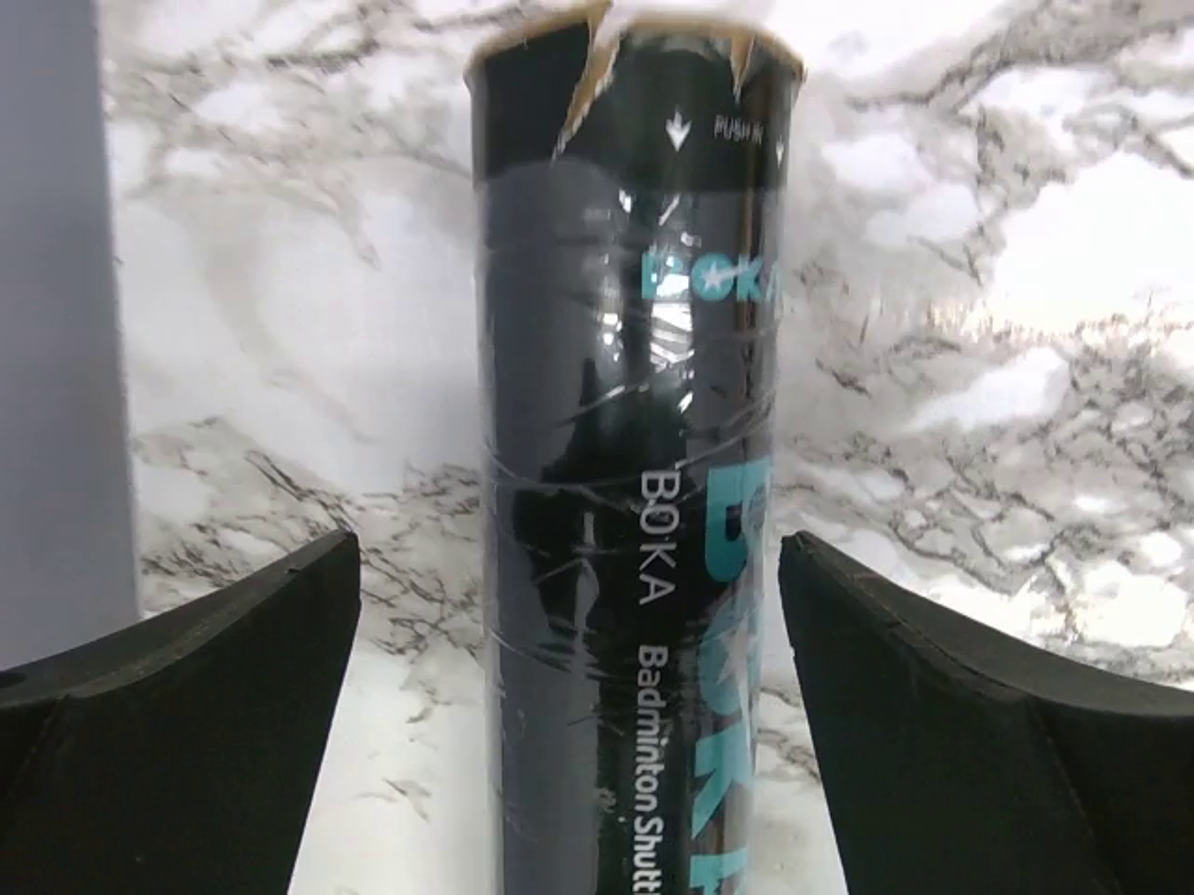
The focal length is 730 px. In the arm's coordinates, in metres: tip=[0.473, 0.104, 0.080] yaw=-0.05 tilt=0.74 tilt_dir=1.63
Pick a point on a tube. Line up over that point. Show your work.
Tube: at (625, 373)
Spot straight below the gripper: (570, 548)
Offset right in the image ≈ 0.012 m
Offset up in the image ≈ 0.036 m
Image right, in the arm's axes = (cos(yaw), sin(yaw)) = (cos(-0.05), sin(-0.05)) = (0.999, -0.050)
Image up, in the arm's axes = (-sin(yaw), cos(yaw)) = (0.050, 0.999)
Move = offset right · image right + offset up · image up = 0.012 · (0.999, -0.050) + 0.036 · (0.050, 0.999) = (0.014, 0.035) m
Goal = tip + move = (0.473, 0.104) + (0.014, 0.035) = (0.487, 0.139) m
Length of the move = √(0.014² + 0.035²) = 0.038 m
Lined up before the move (within 0.02 m)? 0.038 ≥ 0.02, so no
